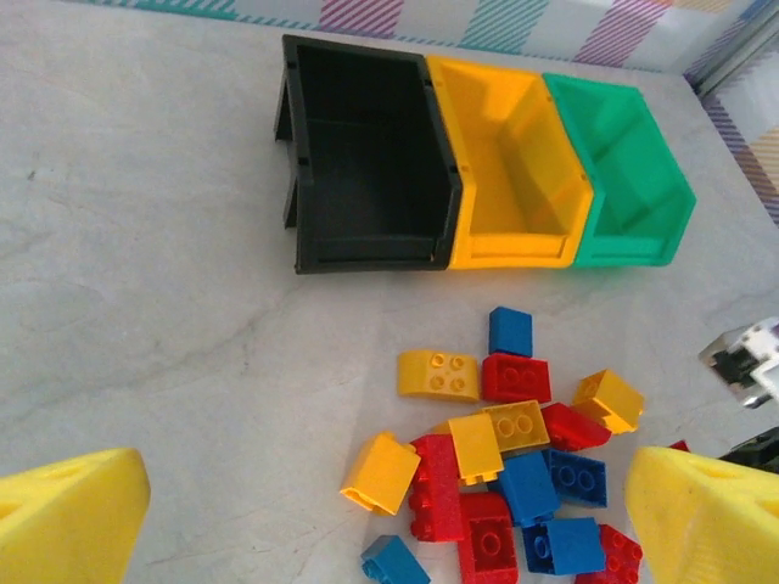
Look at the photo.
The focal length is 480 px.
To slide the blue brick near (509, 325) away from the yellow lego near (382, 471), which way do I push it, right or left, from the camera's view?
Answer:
right
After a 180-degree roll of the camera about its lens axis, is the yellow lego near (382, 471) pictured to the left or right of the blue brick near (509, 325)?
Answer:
right
